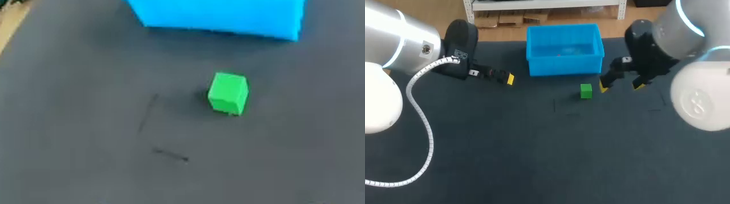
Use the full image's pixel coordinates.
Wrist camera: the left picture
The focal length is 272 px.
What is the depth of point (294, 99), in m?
0.272
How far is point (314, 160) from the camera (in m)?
0.243
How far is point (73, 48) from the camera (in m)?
0.388
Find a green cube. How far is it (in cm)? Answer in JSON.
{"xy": [230, 91], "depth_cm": 26.0}
